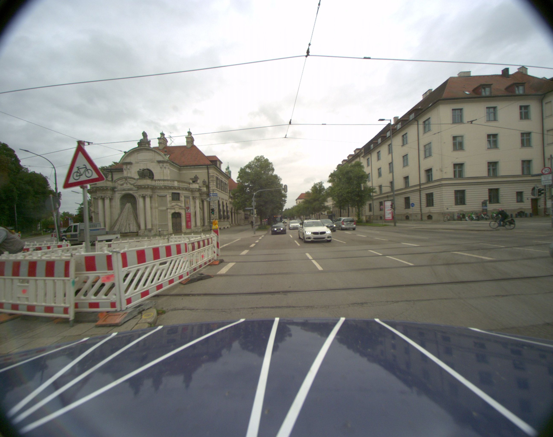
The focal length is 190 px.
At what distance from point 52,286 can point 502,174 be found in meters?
46.6

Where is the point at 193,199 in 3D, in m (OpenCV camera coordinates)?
(-14.07, -3.53, 32.34)

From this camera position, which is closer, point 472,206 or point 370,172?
point 472,206

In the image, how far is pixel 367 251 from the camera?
31.8 feet

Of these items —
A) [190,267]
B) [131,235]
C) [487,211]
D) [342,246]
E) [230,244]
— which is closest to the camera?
[190,267]

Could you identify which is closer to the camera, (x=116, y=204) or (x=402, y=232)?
(x=402, y=232)

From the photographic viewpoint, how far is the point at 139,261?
3.58m

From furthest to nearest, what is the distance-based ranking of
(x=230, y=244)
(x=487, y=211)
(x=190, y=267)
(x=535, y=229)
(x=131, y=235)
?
(x=487, y=211)
(x=131, y=235)
(x=535, y=229)
(x=230, y=244)
(x=190, y=267)

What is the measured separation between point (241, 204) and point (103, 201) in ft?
63.8

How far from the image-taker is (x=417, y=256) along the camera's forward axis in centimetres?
810

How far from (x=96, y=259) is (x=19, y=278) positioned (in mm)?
2740

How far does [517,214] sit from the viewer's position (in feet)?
99.1

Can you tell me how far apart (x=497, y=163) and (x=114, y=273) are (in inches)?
1791

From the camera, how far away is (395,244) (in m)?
12.0

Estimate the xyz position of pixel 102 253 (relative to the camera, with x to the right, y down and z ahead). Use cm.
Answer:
(-512, 95, 570)

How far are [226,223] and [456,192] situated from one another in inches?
1631

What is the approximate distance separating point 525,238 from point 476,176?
77.6 ft

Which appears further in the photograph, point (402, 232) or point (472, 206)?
point (472, 206)

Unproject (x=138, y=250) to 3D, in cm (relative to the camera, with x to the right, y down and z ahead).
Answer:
(-477, 103, 666)

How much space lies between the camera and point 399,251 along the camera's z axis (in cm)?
952

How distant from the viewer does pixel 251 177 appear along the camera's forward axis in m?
31.4

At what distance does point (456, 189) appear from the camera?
29.4 meters

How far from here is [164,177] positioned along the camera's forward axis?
33211 millimetres
